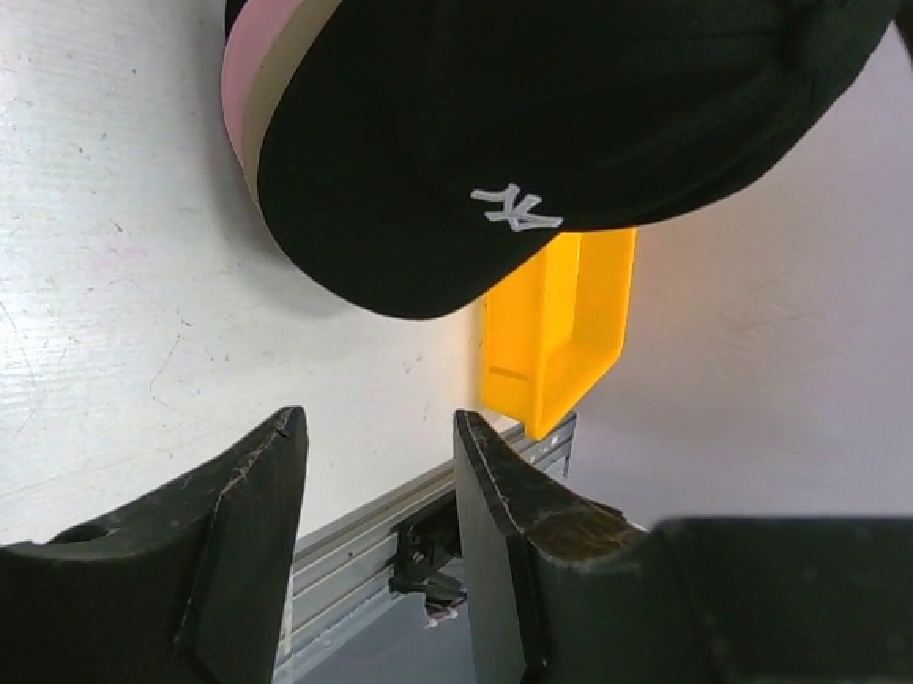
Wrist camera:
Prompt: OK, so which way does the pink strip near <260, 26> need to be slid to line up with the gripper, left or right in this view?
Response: Right

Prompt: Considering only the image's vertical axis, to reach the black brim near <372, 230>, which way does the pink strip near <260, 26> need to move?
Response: Down

